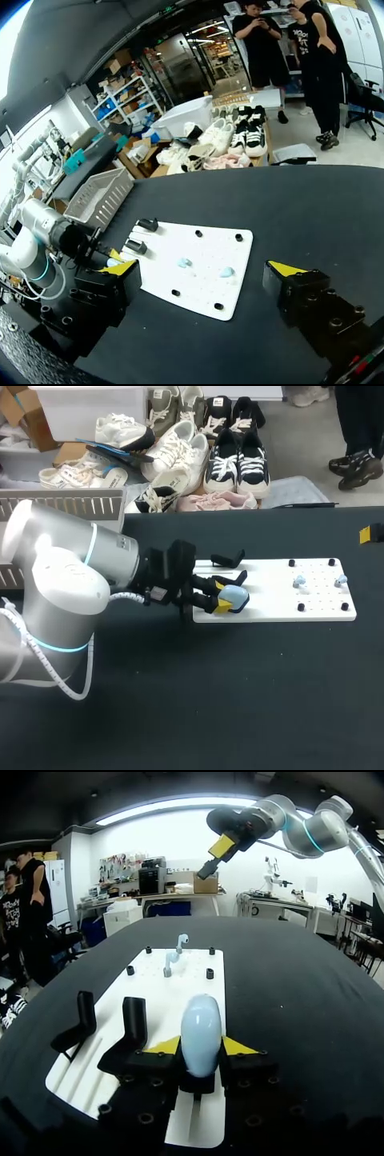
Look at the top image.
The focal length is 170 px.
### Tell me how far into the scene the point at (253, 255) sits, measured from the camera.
0.251 meters

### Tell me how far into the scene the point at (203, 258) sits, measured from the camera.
0.281 meters

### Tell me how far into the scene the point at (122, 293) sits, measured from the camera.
0.071 meters

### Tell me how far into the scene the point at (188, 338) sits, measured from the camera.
0.192 meters

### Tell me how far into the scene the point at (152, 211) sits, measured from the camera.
0.451 meters

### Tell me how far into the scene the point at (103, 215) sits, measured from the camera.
0.496 meters

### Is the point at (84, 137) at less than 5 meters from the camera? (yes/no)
yes

